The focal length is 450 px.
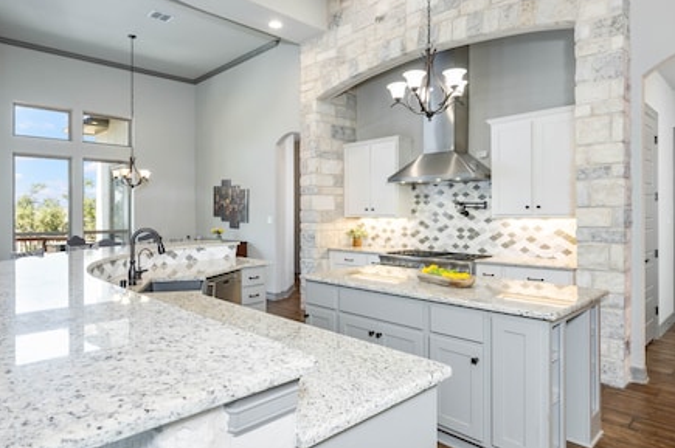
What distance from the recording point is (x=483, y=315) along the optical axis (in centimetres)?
239

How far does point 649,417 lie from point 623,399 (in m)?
0.30

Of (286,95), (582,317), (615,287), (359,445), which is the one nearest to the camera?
(359,445)

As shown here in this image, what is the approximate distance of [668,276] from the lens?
539 cm

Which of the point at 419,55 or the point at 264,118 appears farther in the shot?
the point at 264,118

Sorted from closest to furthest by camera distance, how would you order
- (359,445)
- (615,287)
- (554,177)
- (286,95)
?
(359,445) → (615,287) → (554,177) → (286,95)

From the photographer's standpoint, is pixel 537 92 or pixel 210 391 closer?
pixel 210 391

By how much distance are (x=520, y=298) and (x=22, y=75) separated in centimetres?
776

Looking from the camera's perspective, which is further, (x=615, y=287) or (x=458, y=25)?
(x=458, y=25)

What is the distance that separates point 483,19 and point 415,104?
67.6 inches

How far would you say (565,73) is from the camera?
449 centimetres

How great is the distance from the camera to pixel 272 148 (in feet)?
22.8

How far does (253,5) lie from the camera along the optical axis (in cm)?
494

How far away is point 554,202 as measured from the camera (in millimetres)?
4294

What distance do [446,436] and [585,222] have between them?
2.11m

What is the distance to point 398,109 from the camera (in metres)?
6.10

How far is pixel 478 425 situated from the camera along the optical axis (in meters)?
2.47

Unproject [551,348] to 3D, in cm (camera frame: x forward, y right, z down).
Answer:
(223, 103, 59)

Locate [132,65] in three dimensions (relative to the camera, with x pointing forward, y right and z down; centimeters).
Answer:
(778, -370, -286)

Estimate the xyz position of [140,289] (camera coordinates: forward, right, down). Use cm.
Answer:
(299, -134, 44)

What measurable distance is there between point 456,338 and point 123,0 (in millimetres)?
5550

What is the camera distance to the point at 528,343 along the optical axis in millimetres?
2236

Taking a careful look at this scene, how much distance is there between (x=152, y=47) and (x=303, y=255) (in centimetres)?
422
